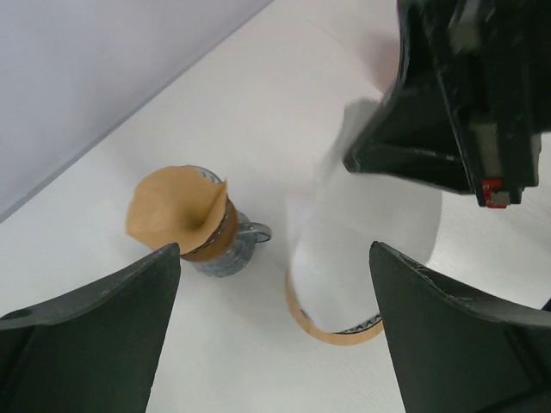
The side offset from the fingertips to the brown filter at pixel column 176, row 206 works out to 12.2cm to the left.
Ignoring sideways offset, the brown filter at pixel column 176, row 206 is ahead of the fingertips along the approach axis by 18.3cm.
